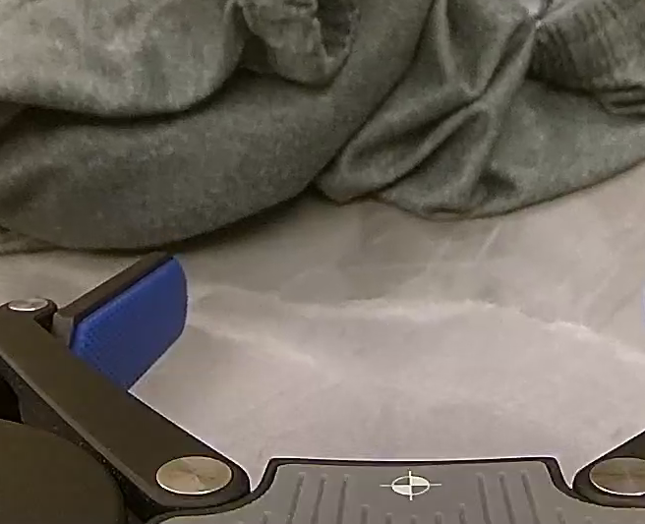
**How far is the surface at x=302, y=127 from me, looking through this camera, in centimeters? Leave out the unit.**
28.6

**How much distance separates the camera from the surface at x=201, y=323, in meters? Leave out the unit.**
0.292

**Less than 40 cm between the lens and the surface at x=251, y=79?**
Yes.

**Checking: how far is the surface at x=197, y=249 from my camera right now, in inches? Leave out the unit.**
12.6

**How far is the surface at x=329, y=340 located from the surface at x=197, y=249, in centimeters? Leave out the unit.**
8.1

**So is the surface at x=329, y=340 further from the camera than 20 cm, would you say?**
Yes.

